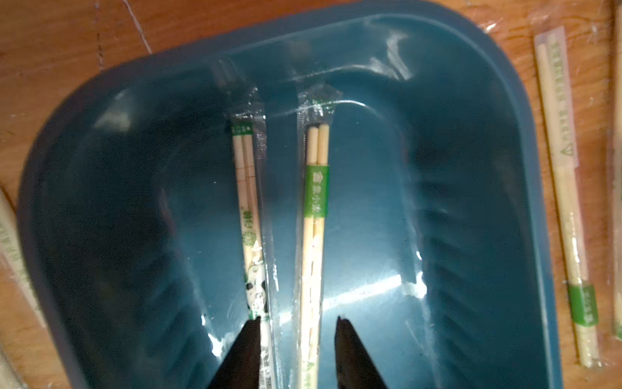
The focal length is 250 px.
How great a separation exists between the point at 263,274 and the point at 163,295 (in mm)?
51

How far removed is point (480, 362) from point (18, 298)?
10.08 inches

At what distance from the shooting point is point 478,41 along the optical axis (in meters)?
0.081

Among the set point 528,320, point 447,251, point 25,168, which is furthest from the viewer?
point 447,251

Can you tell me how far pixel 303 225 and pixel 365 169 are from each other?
4.5 cm

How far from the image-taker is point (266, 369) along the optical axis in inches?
5.90

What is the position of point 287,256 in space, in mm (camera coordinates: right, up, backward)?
(-14, -32, -145)

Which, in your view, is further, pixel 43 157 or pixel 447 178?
pixel 447 178

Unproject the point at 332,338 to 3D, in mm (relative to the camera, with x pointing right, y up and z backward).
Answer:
(12, -80, -157)

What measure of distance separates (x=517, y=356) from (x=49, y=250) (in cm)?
18.3

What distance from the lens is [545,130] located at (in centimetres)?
16.0

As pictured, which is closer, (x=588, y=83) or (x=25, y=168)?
(x=25, y=168)

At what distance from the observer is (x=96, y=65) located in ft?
0.395

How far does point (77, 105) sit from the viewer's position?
0.222ft

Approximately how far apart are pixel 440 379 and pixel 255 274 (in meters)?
0.139

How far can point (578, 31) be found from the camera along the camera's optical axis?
0.152m

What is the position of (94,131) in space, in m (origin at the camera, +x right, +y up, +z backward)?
(-0.070, 0.019, -0.077)

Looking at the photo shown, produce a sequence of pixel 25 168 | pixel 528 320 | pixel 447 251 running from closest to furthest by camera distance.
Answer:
pixel 25 168
pixel 528 320
pixel 447 251

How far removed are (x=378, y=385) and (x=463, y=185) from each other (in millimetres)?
88

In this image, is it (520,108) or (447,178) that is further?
(447,178)

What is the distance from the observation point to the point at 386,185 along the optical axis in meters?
0.146

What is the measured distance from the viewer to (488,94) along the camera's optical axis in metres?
0.090

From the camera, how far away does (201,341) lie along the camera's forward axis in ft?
0.465
